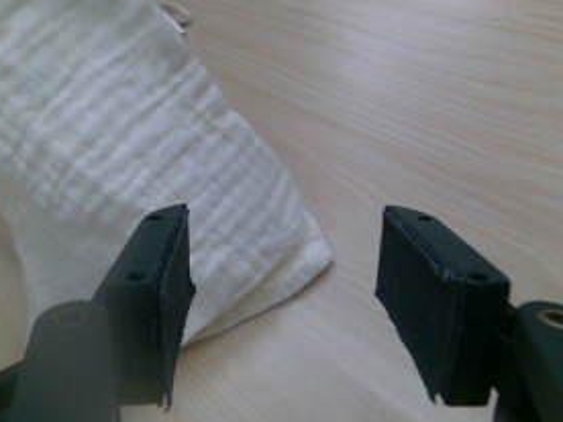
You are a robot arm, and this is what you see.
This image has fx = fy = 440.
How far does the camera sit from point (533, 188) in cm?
19.4 centimetres.
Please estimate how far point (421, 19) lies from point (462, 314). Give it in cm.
26.0 centimetres.
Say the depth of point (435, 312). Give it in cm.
8.0 centimetres.
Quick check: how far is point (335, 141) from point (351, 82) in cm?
5.0 centimetres.
